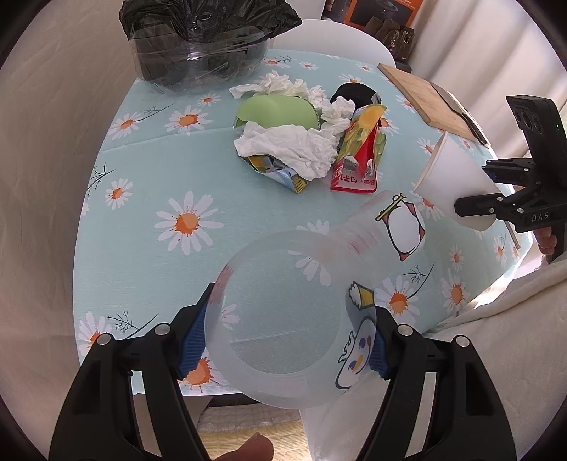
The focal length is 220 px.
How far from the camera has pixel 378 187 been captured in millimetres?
249

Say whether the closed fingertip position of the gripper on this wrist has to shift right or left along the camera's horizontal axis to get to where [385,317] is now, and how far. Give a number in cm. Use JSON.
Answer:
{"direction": "right", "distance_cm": 4.5}

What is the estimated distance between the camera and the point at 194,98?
270mm

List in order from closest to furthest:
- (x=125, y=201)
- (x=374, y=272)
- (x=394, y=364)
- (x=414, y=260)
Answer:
(x=394, y=364) < (x=374, y=272) < (x=125, y=201) < (x=414, y=260)

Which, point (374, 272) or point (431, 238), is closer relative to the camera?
point (374, 272)

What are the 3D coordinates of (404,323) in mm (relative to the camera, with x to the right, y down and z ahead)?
(125, 96, 186)

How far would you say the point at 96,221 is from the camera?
17.8cm

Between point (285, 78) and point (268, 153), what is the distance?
0.143 metres

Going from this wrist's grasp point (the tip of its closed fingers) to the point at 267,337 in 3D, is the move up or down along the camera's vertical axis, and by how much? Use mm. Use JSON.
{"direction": "down", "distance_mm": 52}

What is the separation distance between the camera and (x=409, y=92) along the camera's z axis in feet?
1.218

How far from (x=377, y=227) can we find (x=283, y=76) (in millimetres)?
246

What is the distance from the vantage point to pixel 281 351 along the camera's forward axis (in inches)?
6.26

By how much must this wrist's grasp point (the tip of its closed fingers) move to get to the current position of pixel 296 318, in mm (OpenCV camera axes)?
(11, 38, 40)

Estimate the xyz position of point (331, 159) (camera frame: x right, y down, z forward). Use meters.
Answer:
(0.052, -0.077, 0.225)

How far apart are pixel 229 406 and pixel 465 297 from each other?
72.7cm

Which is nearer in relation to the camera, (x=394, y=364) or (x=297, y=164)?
(x=394, y=364)

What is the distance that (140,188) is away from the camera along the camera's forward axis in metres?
0.201

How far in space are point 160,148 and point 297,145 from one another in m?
0.169

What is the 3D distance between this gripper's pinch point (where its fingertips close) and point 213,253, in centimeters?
8.6

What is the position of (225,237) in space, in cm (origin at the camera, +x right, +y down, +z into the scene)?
(-5.2, 0.6, 19.6)

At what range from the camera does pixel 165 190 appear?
8.07 inches

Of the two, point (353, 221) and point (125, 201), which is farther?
point (125, 201)

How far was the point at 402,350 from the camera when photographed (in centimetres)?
6.4

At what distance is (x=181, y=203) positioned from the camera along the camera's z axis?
20.2 centimetres

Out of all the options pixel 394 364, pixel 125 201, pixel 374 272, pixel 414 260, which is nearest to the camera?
pixel 394 364

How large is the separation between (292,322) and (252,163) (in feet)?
0.502

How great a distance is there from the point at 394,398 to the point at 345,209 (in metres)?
0.202
